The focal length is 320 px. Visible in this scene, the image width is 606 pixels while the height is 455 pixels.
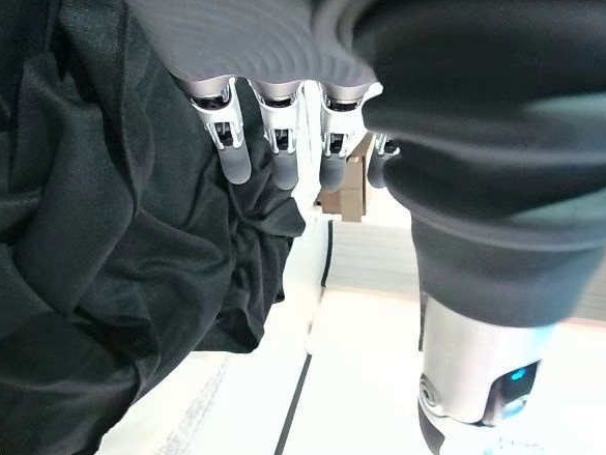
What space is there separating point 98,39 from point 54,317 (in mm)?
179

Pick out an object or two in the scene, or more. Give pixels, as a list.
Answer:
- dark folds [88,253]

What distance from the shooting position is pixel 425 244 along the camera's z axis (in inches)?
2.37

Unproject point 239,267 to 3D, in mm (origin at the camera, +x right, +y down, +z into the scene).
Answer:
(-73, 49, 379)

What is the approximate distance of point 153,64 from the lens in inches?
9.91

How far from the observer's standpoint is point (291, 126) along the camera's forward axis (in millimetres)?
144

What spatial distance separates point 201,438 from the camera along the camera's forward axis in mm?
1127

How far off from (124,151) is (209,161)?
0.418 feet

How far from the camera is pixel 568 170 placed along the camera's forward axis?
4.5 centimetres

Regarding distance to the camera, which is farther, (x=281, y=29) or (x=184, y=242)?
(x=184, y=242)

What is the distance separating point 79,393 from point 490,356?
0.275 metres

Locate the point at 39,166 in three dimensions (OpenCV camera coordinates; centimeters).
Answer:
(-15.4, -3.5, 19.7)

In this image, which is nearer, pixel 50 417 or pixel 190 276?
pixel 50 417

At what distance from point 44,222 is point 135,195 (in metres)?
0.053

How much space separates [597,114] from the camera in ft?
0.137

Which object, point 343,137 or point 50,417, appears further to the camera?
point 50,417

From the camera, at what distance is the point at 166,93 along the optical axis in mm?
272

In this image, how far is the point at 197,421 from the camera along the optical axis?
1.097 m
